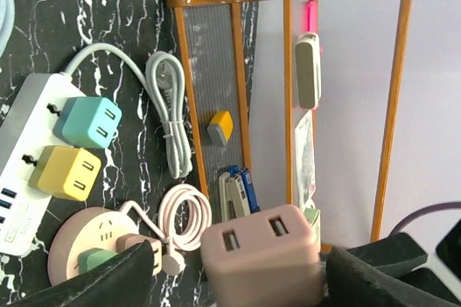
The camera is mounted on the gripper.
whats the distance to the white power strip at (7, 209) from the gripper fingers
[A] 98 mm
[B] 148 mm
[C] 223 mm
[D] 65 mm
-> C
Distance the end effector must still advance to draw level with the yellow plug at (66, 172)?
[A] 111 mm
[B] 73 mm
-> A
How far sideways must you move the gripper to be aligned with the yellow plug at (66, 172)?
[A] right 139 mm
[B] left 139 mm
-> B
